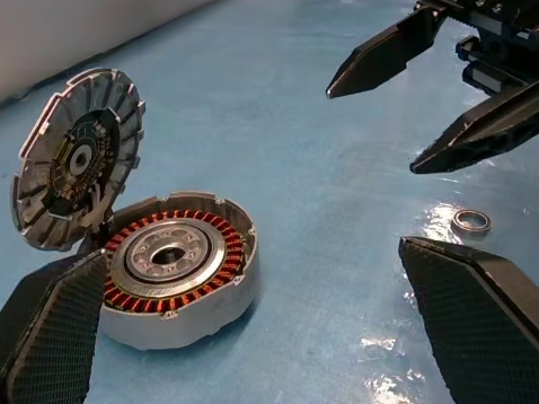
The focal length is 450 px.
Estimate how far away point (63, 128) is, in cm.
18.1
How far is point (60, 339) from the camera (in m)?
0.076
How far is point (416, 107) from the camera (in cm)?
38.4
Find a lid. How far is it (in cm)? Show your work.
Position in the image: (79, 152)
Endpoints: (30, 243), (125, 75)
Apparent size = sqrt((125 - 30)^2 + (243 - 75)^2) = 193 px
Real size ≈ 8.6 cm
Depth = focal length * real size / apparent size = 450 * 8.6 / 193 = 20.1 cm
